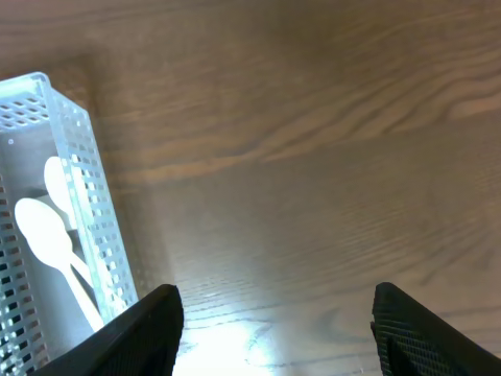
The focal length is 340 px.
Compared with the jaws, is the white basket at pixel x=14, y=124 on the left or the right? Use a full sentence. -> Horizontally, the white basket at pixel x=14, y=124 is offset from the gripper to the left.
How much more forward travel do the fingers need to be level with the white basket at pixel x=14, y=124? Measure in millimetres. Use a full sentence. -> Along where the gripper points, the separation between its tips and the white basket at pixel x=14, y=124 is 281 millimeters.
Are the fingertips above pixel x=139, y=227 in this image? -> No.
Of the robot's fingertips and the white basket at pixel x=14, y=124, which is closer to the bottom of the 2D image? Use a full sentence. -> The robot's fingertips are closer to the bottom edge than the white basket at pixel x=14, y=124.
